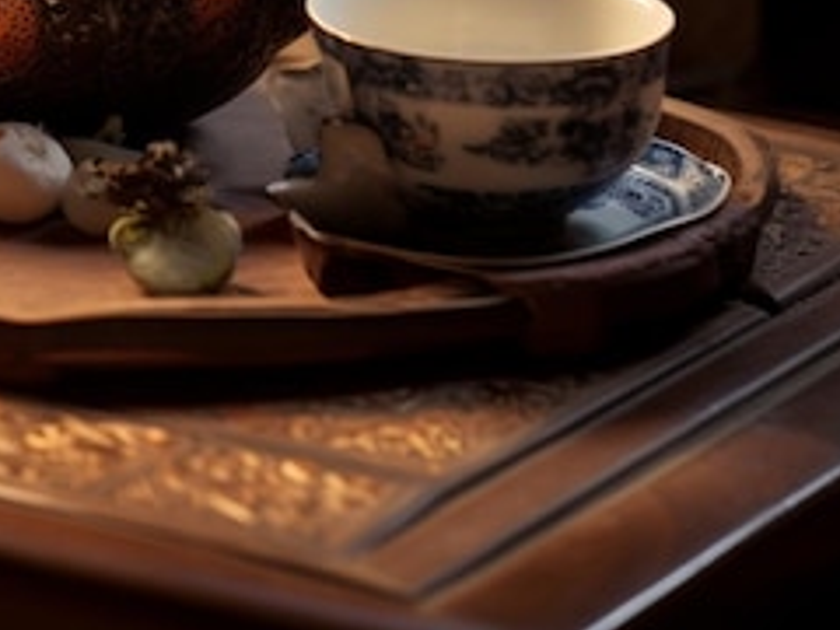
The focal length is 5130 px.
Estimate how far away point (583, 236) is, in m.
1.402
